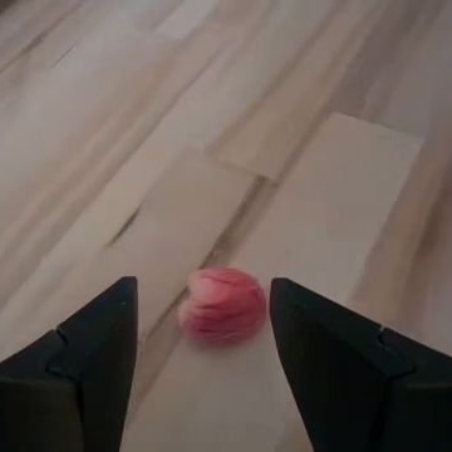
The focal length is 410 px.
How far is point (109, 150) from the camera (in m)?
0.202
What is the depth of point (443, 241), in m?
0.153
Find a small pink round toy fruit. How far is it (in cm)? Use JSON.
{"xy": [221, 308], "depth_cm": 13.3}
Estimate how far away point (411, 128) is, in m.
0.182
